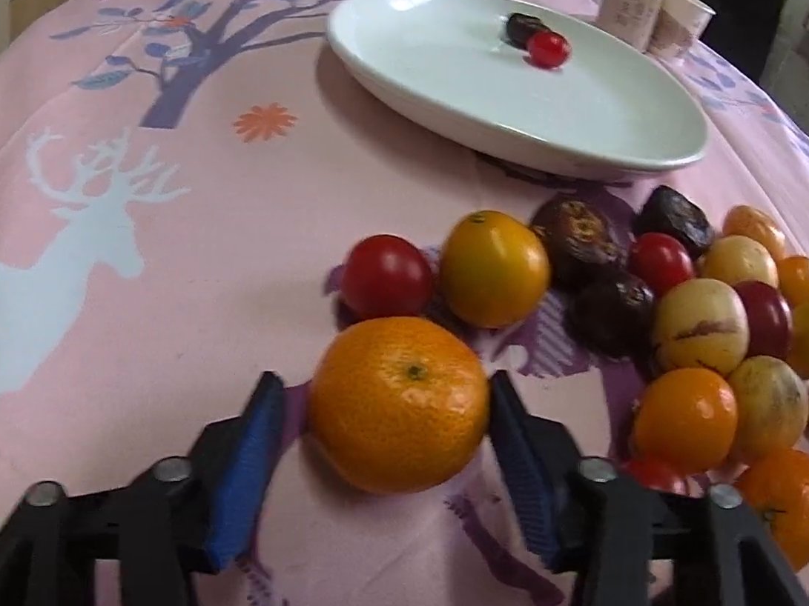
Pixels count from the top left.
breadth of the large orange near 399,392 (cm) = 4.2
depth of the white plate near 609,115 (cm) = 26.7
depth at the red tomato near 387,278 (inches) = 5.4
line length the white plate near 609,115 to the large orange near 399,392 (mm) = 262
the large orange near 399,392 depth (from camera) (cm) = 9.6
